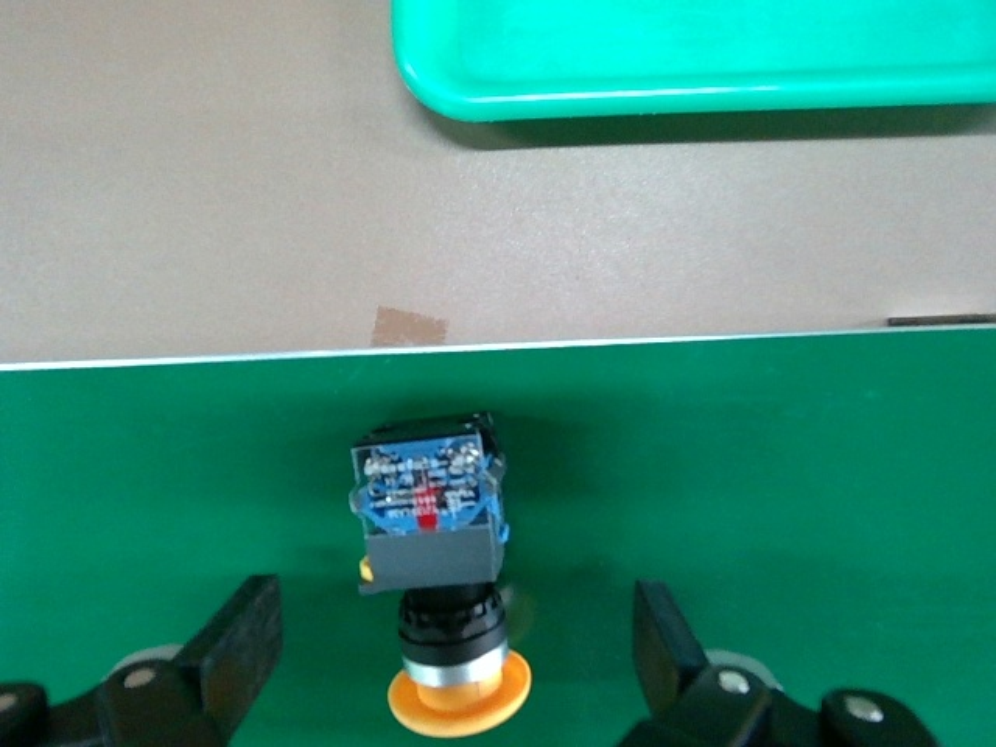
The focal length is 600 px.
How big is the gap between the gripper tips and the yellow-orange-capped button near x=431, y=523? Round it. Approximately 0.03 meters.
